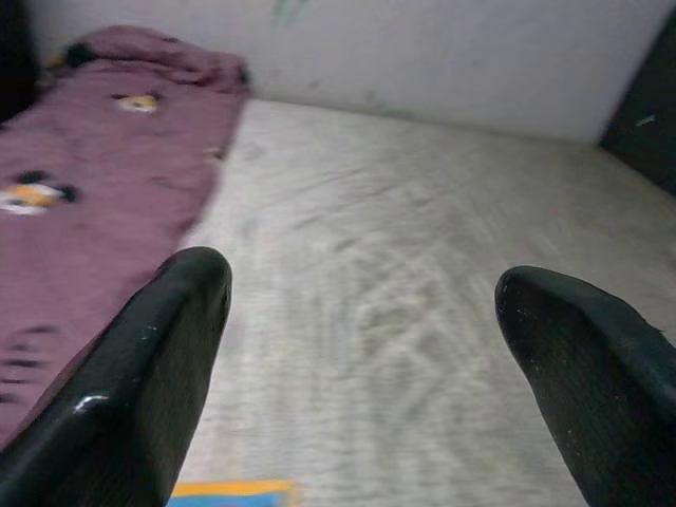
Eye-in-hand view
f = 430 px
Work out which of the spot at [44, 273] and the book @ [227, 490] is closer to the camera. the book @ [227, 490]
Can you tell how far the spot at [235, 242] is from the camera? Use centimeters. 72.1 centimeters
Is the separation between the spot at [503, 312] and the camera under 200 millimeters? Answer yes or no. yes
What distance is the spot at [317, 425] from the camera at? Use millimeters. 479 millimeters
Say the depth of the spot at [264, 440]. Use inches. 17.9 inches
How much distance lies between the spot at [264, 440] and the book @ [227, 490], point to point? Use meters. 0.061 meters
